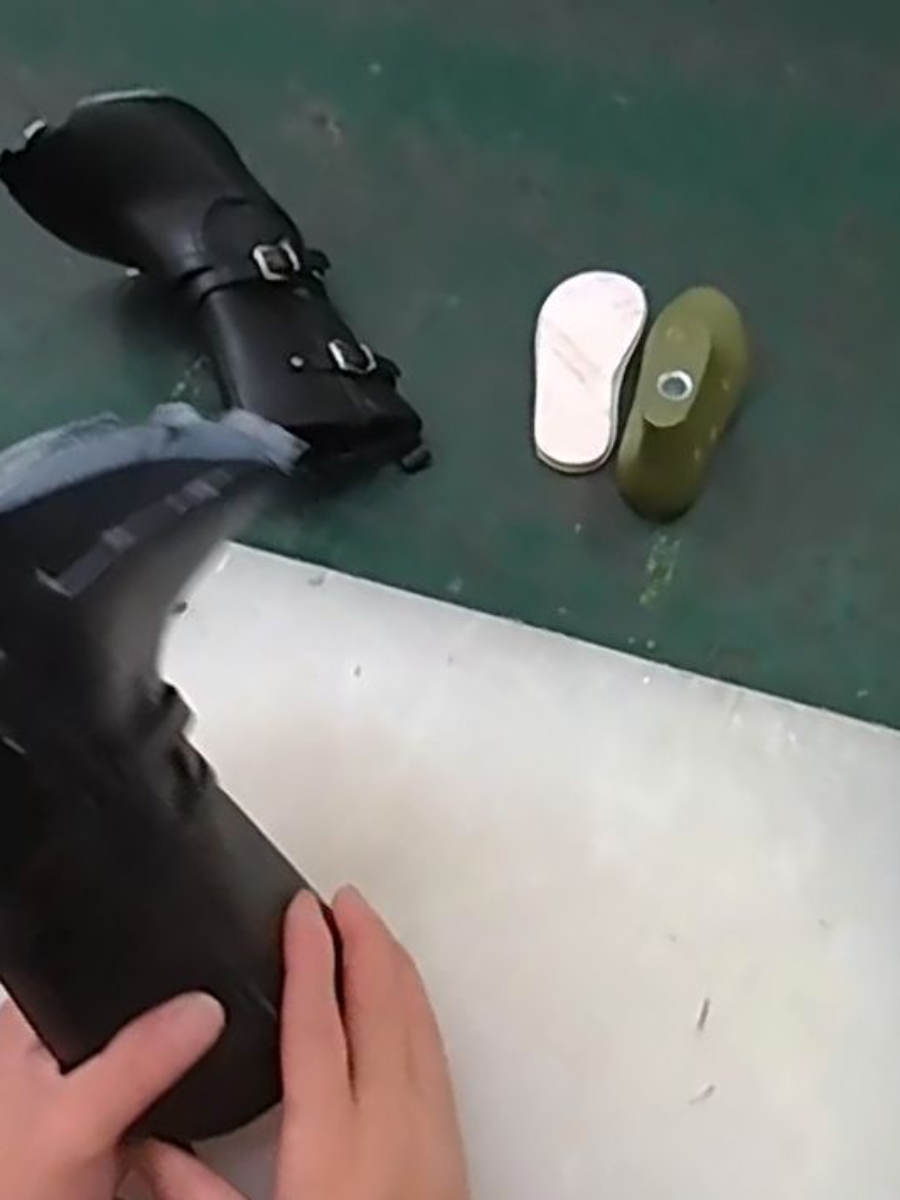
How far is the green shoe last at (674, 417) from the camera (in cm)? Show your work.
Opposite edges: (713, 287), (654, 520)
Physical span: about 12.0 cm
Span in the image = sqrt((713 - 654)^2 + (520 - 287)^2) = 240 px
Focal length: about 1030 px
Distance from the camera = focal length * physical span / span in the image = 1030 * 12.0 / 240 = 51.5 cm
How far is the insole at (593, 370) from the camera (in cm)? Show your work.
Opposite edges: (604, 270), (554, 469)
Physical span: about 11.2 cm
Span in the image = sqrt((604 - 554)^2 + (469 - 270)^2) = 205 px
Distance from the camera = focal length * physical span / span in the image = 1030 * 11.2 / 205 = 56.3 cm
